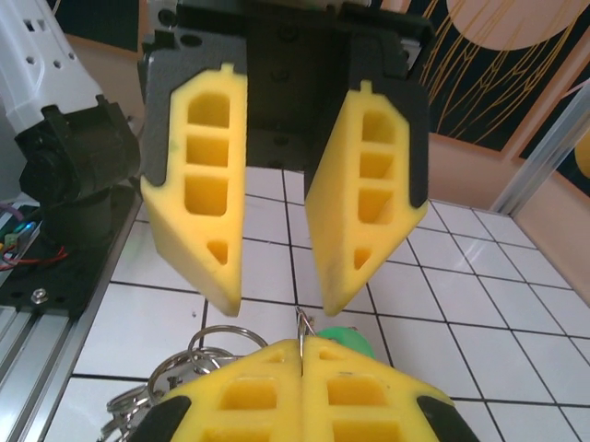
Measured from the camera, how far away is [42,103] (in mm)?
277

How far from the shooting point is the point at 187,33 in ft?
0.343

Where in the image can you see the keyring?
(300, 320)

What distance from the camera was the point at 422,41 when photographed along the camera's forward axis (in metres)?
0.130

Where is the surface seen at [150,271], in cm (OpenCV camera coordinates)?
(-15.5, 5.0, 39.0)

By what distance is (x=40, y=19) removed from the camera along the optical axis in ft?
0.927

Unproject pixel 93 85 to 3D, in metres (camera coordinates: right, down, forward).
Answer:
(-0.175, -0.122, 0.314)

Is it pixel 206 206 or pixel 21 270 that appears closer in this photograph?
pixel 206 206

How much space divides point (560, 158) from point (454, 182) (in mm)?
204

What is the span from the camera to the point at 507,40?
606 mm

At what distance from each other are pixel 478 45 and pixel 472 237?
0.327 metres

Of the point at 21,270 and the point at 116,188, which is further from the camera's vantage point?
the point at 116,188

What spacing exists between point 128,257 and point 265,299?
0.515 feet

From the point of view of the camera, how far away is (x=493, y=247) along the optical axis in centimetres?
64.5

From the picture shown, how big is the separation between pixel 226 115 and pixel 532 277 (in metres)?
0.661

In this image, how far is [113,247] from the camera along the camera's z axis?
1.311 feet

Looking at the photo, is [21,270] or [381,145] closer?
[381,145]

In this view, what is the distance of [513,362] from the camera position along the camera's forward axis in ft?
1.442
